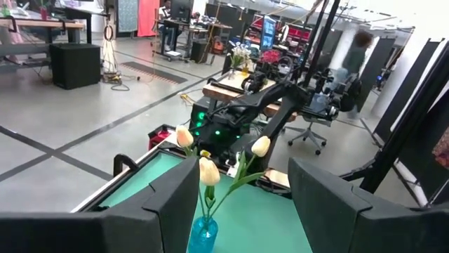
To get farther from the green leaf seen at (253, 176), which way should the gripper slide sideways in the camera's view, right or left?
Left.

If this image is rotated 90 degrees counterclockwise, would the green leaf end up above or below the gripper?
Above.

